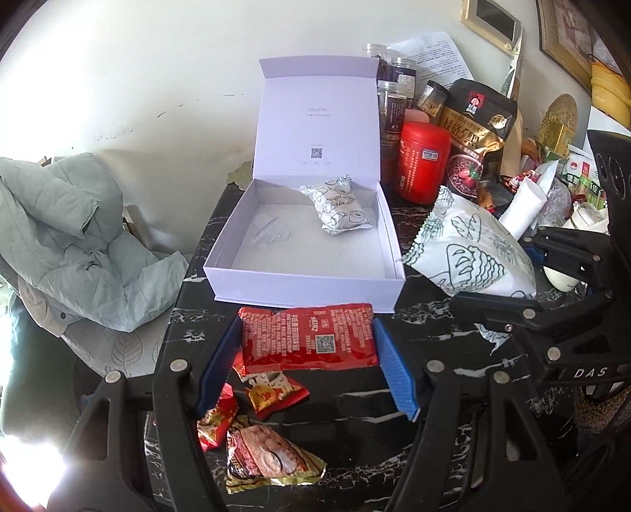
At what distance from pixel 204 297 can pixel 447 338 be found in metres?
0.313

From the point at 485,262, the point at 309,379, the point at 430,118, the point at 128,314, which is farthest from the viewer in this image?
the point at 128,314

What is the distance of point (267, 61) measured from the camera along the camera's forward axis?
35.0 centimetres

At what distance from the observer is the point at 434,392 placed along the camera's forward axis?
6.1cm

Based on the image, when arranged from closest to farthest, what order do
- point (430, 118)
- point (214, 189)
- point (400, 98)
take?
point (400, 98), point (430, 118), point (214, 189)

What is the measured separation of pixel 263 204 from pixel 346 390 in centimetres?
35.1

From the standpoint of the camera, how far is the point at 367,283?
243 millimetres

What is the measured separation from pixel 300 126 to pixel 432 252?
1.241 ft

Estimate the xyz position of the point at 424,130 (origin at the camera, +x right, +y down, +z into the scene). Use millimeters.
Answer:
(209, -219, 360)

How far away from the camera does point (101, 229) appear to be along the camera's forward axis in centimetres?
54.0

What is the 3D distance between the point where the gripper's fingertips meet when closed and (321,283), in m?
0.119

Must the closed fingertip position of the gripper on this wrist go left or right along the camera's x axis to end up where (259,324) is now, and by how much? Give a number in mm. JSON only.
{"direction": "left", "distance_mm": 24}

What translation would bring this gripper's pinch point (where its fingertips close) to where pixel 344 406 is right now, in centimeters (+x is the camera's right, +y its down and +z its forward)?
(3.5, 11.5, 6.8)

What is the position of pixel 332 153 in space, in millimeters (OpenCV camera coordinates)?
(43, -173, 398)

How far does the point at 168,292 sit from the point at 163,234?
0.964 feet

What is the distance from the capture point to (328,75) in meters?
0.387

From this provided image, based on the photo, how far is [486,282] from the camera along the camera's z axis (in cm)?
9.8

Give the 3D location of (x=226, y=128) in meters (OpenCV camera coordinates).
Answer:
(-0.215, -0.325, 0.551)

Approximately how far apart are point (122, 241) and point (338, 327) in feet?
2.764

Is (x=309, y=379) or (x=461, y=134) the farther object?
(x=461, y=134)

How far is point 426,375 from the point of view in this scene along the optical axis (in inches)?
2.77

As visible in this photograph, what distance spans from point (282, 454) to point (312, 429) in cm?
6.4

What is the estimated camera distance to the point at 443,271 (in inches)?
4.08

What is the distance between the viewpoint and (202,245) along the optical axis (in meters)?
0.374

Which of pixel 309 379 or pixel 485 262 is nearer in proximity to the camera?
pixel 485 262

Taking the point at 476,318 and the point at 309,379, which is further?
the point at 309,379

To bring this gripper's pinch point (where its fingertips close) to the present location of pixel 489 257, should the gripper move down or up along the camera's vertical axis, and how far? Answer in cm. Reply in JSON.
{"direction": "up", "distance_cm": 3.2}
